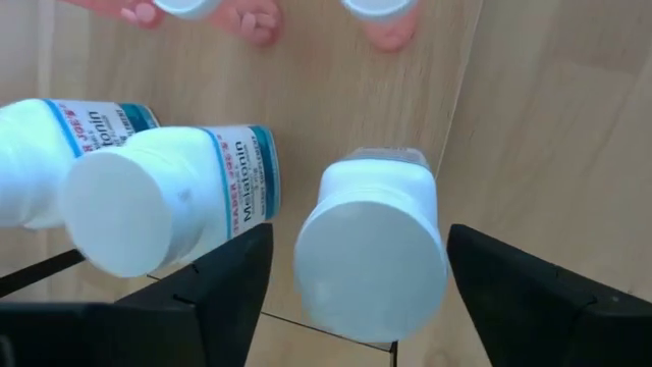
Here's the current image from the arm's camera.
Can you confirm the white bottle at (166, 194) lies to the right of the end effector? no
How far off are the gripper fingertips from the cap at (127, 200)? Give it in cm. ~7.3 cm
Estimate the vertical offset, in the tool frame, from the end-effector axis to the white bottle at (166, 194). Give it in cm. up: 1.9 cm
